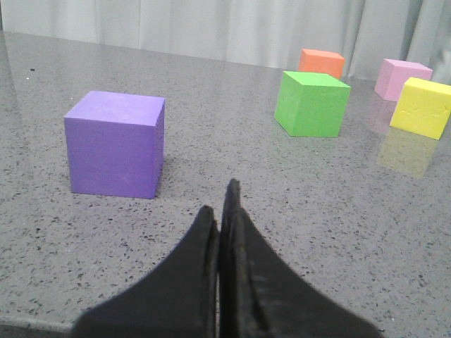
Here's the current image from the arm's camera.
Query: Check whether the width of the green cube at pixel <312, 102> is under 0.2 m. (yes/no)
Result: yes
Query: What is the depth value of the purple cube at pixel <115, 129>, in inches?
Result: 9.1 in
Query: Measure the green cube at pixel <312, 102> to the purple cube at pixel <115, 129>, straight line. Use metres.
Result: 0.234 m
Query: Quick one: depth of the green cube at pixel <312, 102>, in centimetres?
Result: 38.6 cm
